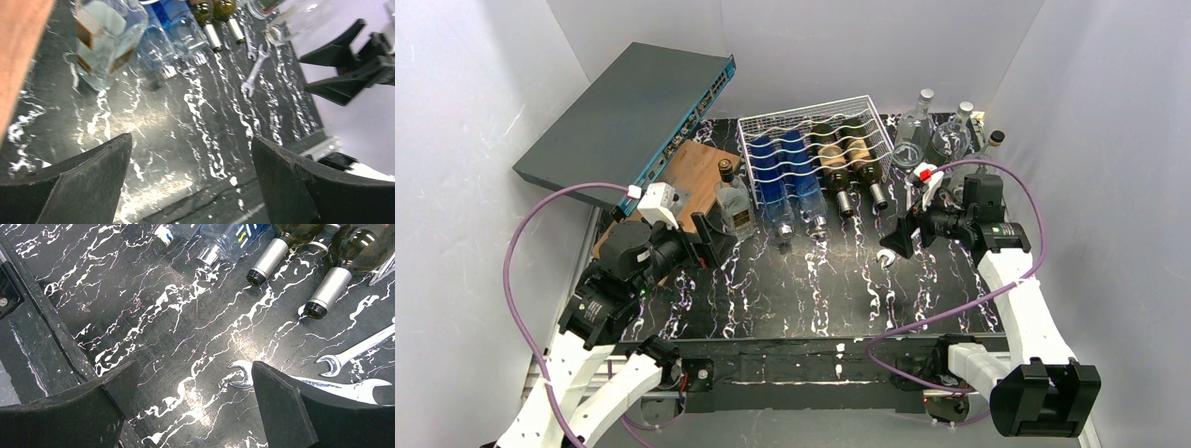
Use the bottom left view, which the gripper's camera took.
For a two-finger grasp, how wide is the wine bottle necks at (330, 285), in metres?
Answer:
Approximately 0.028 metres.
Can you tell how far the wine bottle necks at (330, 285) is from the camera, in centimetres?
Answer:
Approximately 26.5 centimetres.
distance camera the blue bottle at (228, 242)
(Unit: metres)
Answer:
Approximately 0.293 metres.
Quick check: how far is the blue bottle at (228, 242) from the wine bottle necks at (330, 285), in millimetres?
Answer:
Approximately 151 millimetres.
